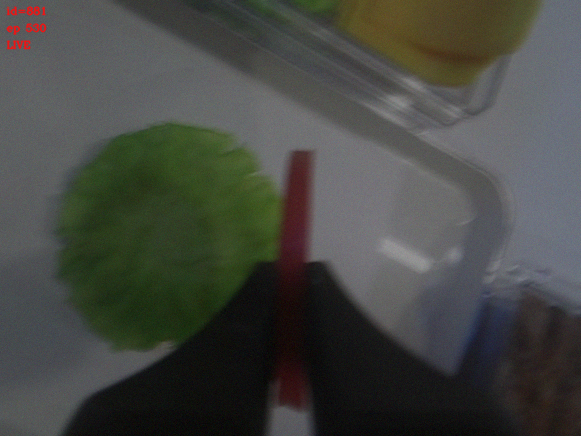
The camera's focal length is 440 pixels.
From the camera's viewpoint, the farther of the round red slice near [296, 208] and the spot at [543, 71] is the spot at [543, 71].
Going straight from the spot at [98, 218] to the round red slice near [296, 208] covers 145 millimeters.
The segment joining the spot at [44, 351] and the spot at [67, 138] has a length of 113 millimeters.
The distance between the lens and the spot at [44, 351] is 232 millimeters.
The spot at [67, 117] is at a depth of 246 millimeters.
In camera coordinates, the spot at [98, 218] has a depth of 224 millimeters.
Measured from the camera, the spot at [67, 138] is 245 millimeters away.
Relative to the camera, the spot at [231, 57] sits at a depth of 269 millimeters.
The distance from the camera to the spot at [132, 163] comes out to 229 millimeters.
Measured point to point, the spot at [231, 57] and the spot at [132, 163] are 91 millimeters apart.
